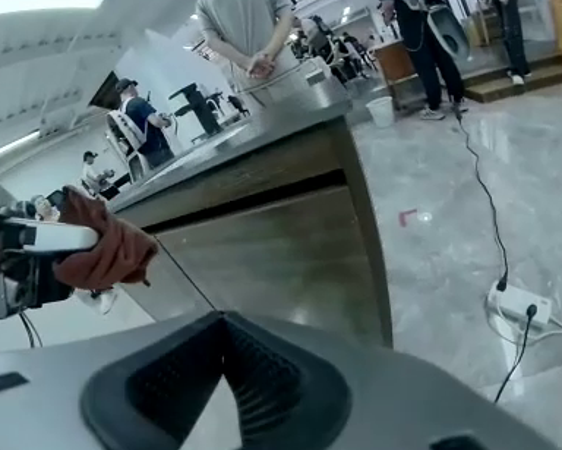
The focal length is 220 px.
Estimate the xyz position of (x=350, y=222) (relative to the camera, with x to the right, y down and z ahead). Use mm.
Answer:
(84, -3, 273)

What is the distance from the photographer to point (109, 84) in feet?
9.851

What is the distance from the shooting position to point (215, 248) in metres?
0.367

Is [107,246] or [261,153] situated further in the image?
[261,153]

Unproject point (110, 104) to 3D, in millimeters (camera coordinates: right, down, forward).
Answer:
(-3421, -2515, 3357)

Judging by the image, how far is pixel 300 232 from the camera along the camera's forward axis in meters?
0.300

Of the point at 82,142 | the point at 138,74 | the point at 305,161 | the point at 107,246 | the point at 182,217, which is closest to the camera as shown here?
the point at 107,246

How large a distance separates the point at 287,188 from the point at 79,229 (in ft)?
0.758

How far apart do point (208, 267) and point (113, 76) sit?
15.723 feet

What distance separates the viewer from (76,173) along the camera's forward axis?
3.329 m

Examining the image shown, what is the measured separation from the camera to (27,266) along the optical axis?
13.7 centimetres

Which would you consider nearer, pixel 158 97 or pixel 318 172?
pixel 318 172

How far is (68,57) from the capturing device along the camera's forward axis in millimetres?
1823

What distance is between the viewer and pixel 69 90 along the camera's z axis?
252.7cm

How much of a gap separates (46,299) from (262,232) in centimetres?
28.9

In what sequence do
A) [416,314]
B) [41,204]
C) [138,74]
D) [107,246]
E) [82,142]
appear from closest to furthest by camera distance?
[107,246]
[416,314]
[41,204]
[138,74]
[82,142]

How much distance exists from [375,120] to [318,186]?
7.896 feet

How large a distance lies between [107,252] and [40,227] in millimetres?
73

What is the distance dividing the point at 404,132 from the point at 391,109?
1.458 ft

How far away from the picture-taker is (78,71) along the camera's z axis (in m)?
2.255

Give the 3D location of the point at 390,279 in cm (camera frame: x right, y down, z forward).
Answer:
(43.7, 21.4, 87.7)

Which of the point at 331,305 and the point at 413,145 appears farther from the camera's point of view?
the point at 413,145

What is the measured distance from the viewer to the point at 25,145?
245.7 centimetres
